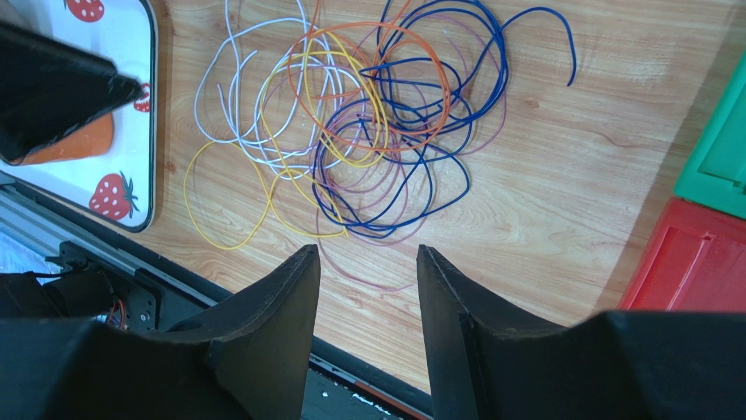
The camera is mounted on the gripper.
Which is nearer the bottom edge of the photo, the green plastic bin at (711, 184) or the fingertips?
The fingertips

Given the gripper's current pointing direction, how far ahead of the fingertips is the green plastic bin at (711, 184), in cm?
~5.2 cm

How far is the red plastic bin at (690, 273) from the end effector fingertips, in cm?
~18.7 cm

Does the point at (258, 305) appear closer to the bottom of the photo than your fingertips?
Yes

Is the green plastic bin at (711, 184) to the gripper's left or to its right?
Right

